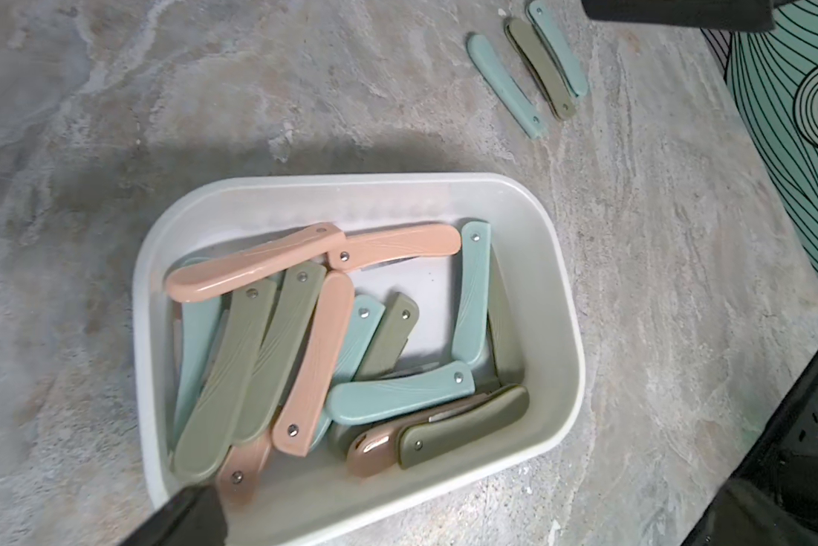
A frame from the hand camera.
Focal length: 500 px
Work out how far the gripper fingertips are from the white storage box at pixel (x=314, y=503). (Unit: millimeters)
191 millimeters

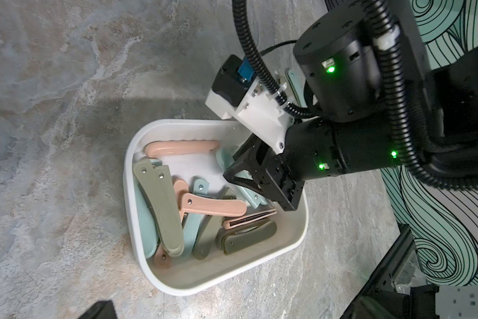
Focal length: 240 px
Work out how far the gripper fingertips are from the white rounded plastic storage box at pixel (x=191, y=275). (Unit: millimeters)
179 millimeters

